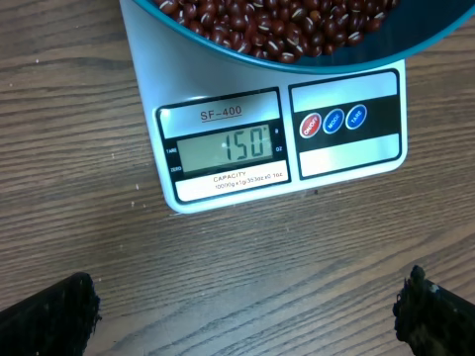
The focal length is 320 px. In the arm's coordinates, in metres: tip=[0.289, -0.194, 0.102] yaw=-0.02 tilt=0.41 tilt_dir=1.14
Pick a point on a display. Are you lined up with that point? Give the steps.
Display: at (231, 147)
Where the gripper would land: (223, 216)
Offset right in the picture ~ 0.002 m
Offset up in the picture ~ 0.043 m
Picture right, in the arm's axes = (cos(yaw), sin(yaw)) = (cos(-0.02), sin(-0.02)) = (1.000, -0.020)
Picture up, in the arm's axes = (-sin(yaw), cos(yaw)) = (0.020, 1.000)
Move = offset right * picture right + offset up * picture up = 0.002 * (1.000, -0.020) + 0.043 * (0.020, 1.000) = (0.003, 0.043) m
Target = tip + move = (0.289, -0.194) + (0.003, 0.043) = (0.292, -0.151) m
Distance to move = sqrt(0.003**2 + 0.043**2) = 0.043 m
Lined up (within 0.02 m)? 0.043 >= 0.02, so no
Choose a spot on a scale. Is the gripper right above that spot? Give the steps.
Scale: at (342, 153)
Where the gripper would land: (223, 216)
Offset right in the picture ~ 0.070 m
Offset up in the picture ~ 0.041 m
Picture right, in the arm's axes = (cos(yaw), sin(yaw)) = (cos(-0.02), sin(-0.02)) = (1.000, -0.020)
Picture up, in the arm's axes = (-sin(yaw), cos(yaw)) = (0.020, 1.000)
Move = offset right * picture right + offset up * picture up = 0.070 * (1.000, -0.020) + 0.041 * (0.020, 1.000) = (0.071, 0.040) m
Target = tip + move = (0.289, -0.194) + (0.071, 0.040) = (0.360, -0.154) m
Distance to move = sqrt(0.071**2 + 0.040**2) = 0.081 m
Lined up (within 0.02 m)? 0.081 >= 0.02, so no
